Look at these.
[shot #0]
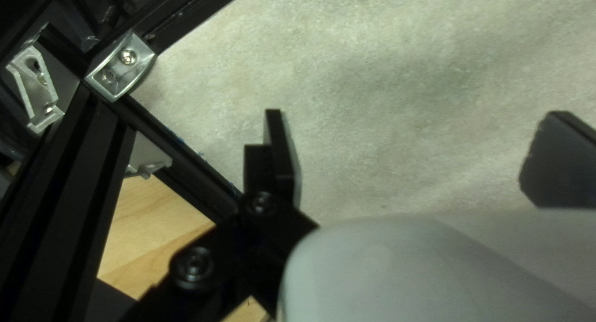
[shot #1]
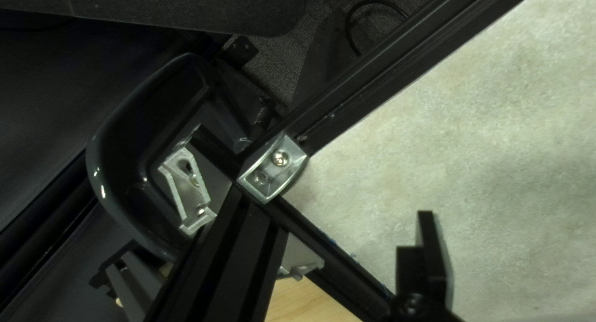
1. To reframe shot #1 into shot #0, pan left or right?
Right
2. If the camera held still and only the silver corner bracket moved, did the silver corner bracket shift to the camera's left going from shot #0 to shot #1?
No
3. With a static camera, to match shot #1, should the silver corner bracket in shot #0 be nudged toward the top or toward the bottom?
Toward the bottom
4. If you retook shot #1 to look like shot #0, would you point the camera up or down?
Down
